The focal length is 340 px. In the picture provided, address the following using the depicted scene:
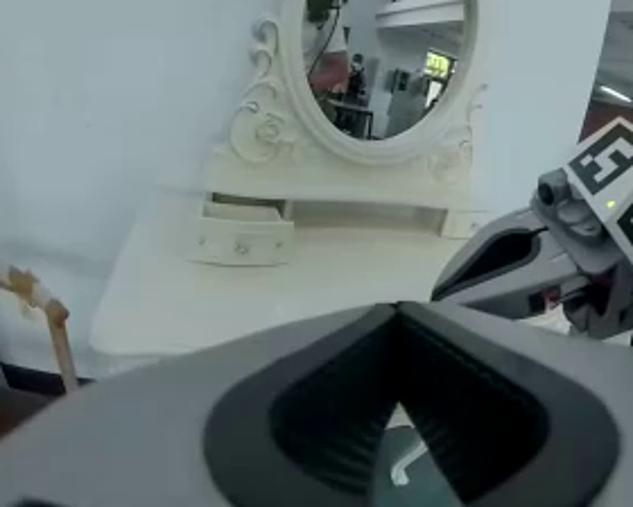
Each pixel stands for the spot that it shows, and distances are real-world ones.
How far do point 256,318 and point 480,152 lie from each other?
2.812 ft

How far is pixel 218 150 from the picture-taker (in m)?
0.733

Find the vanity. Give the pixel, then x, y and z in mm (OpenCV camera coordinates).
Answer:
[261,275], at (-96, 38, 618)

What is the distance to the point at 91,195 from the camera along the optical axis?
78.4 cm

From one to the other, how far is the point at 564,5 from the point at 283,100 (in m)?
1.068

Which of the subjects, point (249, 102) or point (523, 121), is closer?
point (249, 102)

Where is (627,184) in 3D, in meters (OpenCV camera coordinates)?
(0.188, -0.030, 0.154)

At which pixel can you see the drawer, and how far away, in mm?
(243, 234), 592 mm

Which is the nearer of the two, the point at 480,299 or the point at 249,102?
the point at 480,299

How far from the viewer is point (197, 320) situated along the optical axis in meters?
0.492

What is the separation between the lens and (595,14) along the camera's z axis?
0.824m

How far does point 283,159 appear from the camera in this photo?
767mm

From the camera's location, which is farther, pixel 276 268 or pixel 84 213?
pixel 84 213

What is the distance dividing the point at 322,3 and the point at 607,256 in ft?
2.549

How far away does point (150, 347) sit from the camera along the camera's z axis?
0.438m

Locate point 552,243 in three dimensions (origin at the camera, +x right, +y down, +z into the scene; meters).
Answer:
(0.170, 0.001, 0.215)

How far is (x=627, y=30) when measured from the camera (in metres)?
2.462

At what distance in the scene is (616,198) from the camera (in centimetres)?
15.8

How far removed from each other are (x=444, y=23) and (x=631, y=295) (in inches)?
34.96
